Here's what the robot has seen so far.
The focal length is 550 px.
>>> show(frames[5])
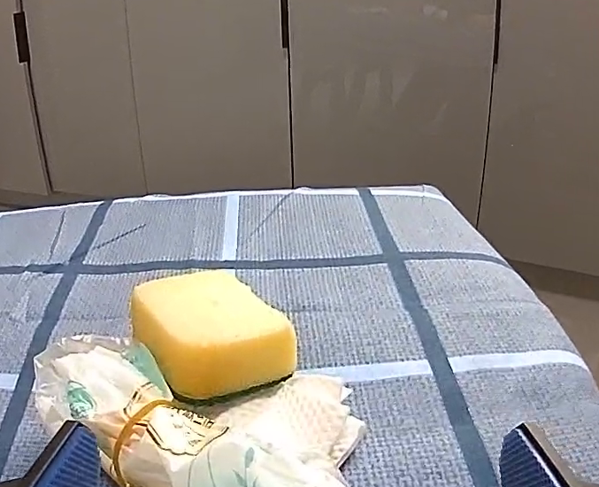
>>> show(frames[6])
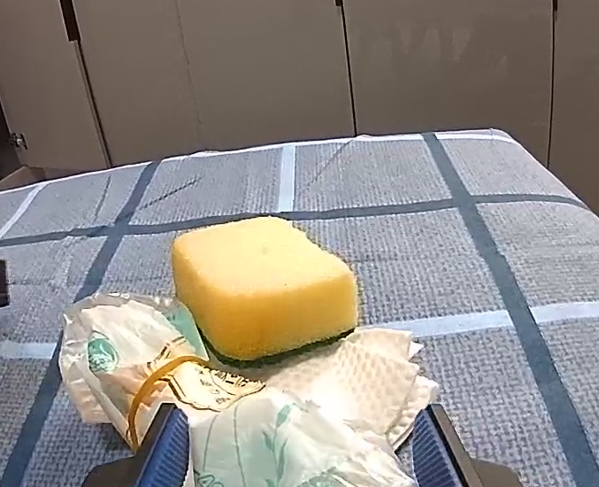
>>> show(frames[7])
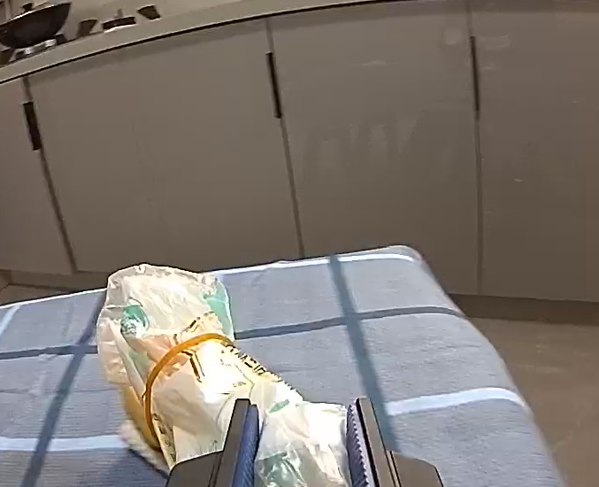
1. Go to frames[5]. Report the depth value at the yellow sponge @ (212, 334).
20.5 centimetres
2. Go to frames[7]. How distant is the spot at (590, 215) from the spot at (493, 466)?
94.5 centimetres
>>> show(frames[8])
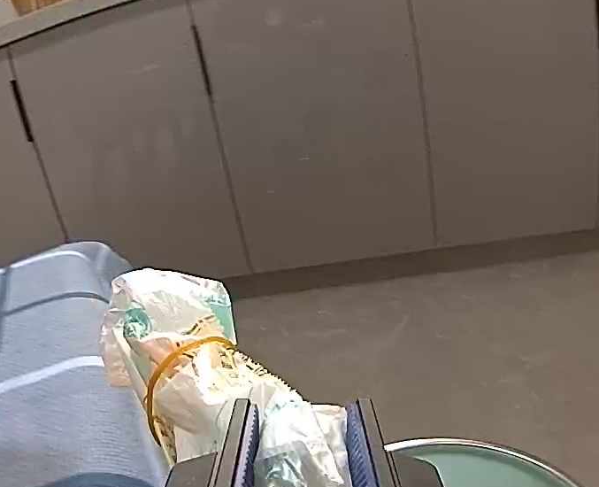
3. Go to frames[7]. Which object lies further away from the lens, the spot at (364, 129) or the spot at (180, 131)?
the spot at (180, 131)
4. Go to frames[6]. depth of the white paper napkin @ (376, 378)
17.0 centimetres
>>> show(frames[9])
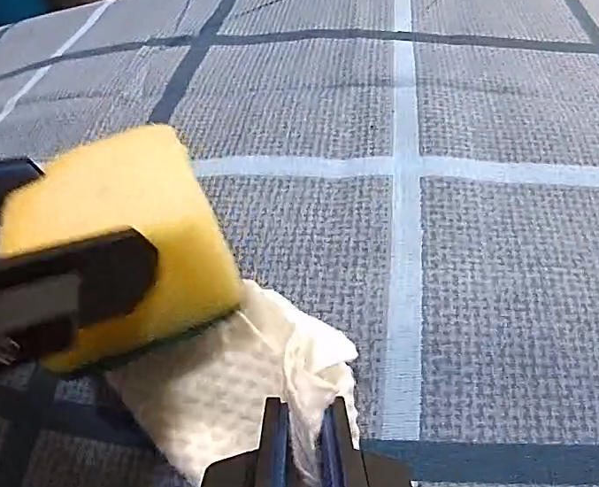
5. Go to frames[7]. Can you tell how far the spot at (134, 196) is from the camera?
145.4 centimetres
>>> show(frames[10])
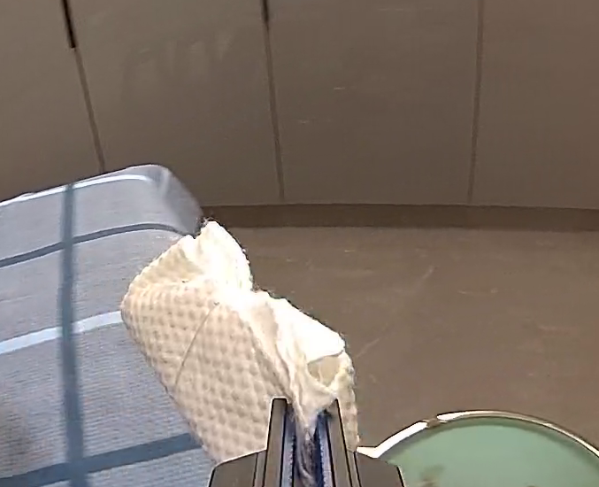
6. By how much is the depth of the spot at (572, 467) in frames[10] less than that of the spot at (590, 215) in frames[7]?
69.4 centimetres
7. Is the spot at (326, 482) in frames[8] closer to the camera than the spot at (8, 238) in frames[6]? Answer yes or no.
yes
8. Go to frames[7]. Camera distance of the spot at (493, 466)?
24.4 centimetres
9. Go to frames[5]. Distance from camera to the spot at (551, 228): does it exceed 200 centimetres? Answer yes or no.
no
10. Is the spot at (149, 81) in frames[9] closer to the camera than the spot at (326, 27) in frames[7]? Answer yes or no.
yes
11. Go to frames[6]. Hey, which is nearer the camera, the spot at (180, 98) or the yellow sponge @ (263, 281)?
the yellow sponge @ (263, 281)
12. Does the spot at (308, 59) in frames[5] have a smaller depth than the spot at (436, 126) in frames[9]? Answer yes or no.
no
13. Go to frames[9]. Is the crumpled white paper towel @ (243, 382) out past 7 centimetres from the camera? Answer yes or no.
yes
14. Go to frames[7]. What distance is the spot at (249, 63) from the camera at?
117.4 centimetres
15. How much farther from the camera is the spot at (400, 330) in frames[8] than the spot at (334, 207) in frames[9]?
92.0 centimetres
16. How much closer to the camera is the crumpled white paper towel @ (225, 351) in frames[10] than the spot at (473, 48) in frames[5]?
83.6 centimetres
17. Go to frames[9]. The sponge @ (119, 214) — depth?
11.7 centimetres
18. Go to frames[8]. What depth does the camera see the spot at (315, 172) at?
114.2 centimetres
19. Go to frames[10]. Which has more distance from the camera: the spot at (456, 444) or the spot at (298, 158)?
the spot at (298, 158)
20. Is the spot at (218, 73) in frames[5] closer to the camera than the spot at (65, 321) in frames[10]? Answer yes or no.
no
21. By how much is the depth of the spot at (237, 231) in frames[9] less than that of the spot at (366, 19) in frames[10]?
82.3 centimetres
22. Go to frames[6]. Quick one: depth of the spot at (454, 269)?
25.4 centimetres
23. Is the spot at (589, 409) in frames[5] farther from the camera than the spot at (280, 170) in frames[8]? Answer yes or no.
no
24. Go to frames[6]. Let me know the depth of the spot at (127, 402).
15.0 centimetres
